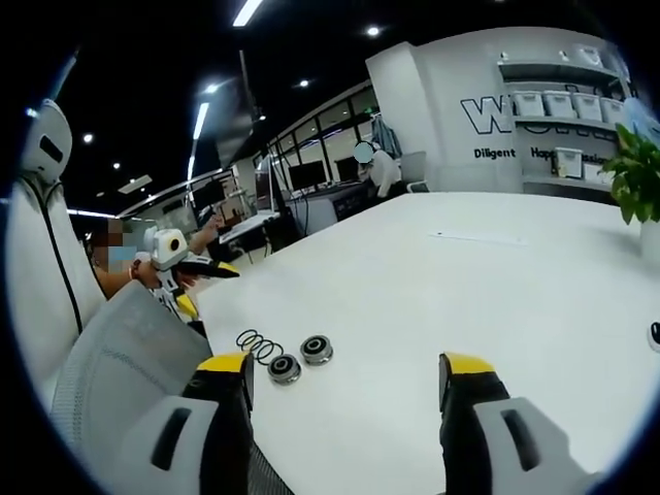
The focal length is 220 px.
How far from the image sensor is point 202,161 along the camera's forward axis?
155.77 inches

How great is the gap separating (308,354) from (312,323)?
3.50 inches

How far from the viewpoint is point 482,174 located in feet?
3.266

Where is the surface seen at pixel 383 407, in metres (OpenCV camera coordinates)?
(0.044, 0.156, 0.178)

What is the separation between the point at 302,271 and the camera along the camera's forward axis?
1.788ft

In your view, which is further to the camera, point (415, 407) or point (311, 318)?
point (311, 318)

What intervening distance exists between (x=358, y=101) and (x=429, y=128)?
178.1 cm

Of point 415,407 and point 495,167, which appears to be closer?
point 415,407

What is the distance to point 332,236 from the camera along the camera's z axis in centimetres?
76.2

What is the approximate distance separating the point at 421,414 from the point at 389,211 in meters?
0.820

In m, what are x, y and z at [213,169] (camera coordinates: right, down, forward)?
(-3.147, -2.104, 4.564)

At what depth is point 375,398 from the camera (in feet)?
0.627

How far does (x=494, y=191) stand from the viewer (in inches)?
37.72

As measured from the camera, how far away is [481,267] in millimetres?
350

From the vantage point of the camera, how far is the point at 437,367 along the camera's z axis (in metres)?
0.203

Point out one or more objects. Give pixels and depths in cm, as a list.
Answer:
- wheels (317, 350): 25.8 cm

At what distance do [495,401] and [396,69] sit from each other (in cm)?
299.4
